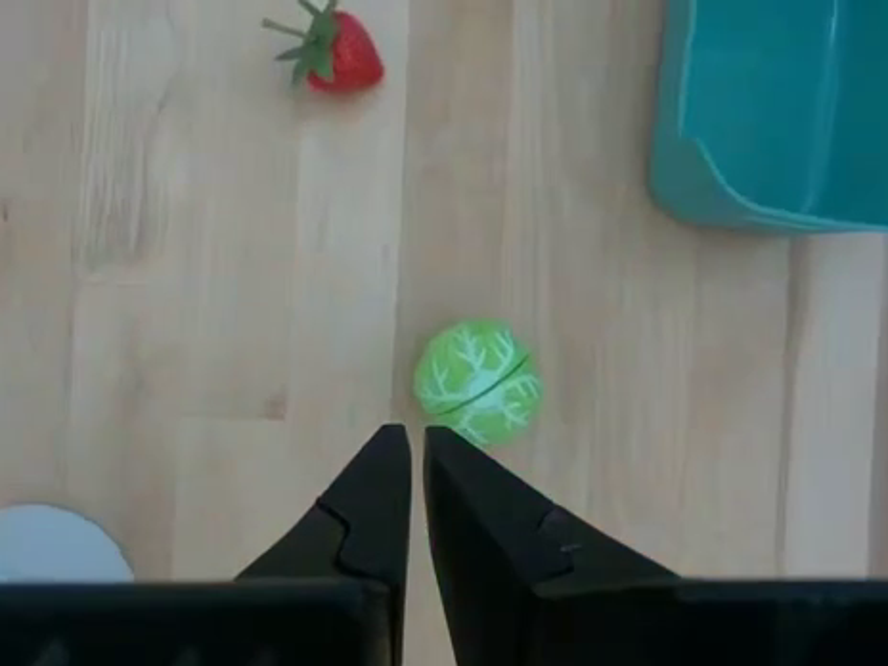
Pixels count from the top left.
Sweeping the teal tupperware seen at (800,115) farther from the red strawberry seen at (337,50): fingers go on which side of the teal tupperware seen at (800,115), left or right, in the camera view?
Answer: Left.
If the image's left-right axis were reversed, which side of the teal tupperware seen at (800,115) would the red strawberry seen at (337,50) be on: left or right?
Answer: Right.
